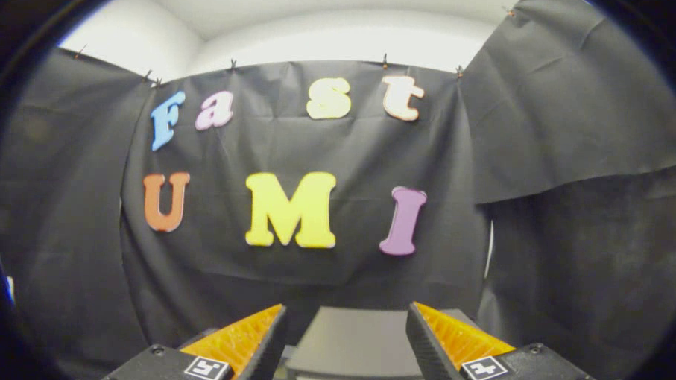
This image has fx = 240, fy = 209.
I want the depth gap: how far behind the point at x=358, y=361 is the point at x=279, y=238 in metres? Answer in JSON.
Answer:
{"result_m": 0.595}
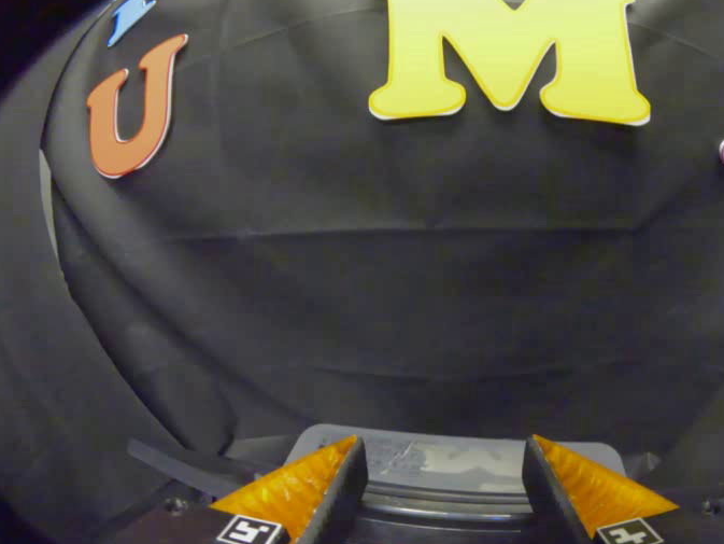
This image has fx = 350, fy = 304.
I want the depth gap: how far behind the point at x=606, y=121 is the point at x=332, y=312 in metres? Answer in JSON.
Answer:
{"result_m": 0.265}
